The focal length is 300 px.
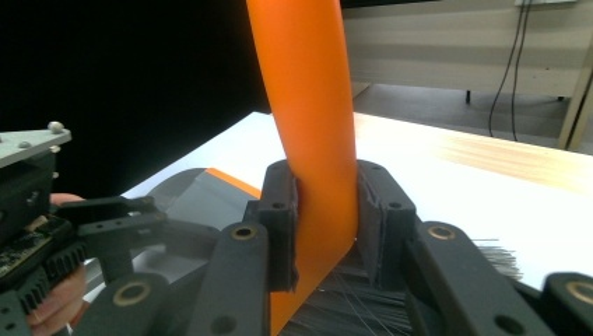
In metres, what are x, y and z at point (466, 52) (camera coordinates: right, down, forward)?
(0.724, -0.489, 1.274)

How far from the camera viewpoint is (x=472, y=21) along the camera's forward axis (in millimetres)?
1197

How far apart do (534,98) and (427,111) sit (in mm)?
521

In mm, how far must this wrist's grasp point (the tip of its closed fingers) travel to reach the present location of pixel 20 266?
148

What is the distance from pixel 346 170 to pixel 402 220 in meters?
0.024

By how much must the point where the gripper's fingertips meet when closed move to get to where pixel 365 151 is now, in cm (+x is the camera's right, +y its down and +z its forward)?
(9.0, -3.1, 31.4)

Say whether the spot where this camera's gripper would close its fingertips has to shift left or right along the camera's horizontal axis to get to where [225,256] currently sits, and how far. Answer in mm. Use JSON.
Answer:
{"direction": "left", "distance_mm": 23}

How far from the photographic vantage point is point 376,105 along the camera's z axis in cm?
195.5

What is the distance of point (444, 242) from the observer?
0.216ft

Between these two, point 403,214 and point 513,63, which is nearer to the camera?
point 403,214

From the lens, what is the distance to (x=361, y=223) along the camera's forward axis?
9.4 centimetres

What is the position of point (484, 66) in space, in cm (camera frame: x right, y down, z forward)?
(79.0, -42.4, 125.6)

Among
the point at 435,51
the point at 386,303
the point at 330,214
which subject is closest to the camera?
the point at 330,214

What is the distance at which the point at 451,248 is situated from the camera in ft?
0.210

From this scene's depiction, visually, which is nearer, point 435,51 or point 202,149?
point 202,149

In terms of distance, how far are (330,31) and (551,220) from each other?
30.8 centimetres

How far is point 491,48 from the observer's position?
1.203 meters

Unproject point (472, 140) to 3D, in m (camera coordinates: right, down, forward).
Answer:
(0.249, -0.039, 0.425)

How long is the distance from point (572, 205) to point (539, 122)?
1461 millimetres

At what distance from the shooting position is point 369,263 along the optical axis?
0.280 ft

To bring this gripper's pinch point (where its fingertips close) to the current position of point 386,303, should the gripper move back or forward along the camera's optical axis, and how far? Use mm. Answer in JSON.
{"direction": "forward", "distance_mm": 132}

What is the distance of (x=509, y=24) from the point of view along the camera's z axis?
1123 millimetres

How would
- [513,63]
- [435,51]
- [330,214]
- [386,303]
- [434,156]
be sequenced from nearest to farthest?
[330,214] → [386,303] → [434,156] → [513,63] → [435,51]

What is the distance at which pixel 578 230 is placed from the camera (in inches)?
10.23

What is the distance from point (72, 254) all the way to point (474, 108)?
189.5cm

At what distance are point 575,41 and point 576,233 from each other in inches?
45.87
